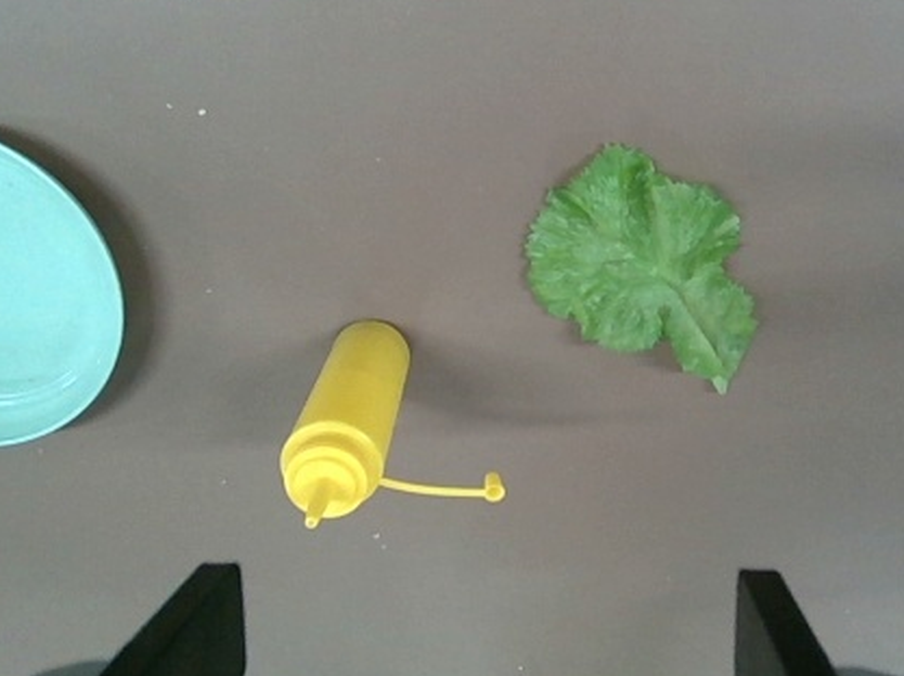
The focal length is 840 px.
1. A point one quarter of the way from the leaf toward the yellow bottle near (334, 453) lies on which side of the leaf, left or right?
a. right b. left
b
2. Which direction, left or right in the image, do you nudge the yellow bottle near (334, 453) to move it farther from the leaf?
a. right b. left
b
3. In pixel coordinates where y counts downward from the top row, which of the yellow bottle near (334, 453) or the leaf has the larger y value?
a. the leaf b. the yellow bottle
b
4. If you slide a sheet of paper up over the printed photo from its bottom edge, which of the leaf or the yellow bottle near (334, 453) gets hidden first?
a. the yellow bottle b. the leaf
a
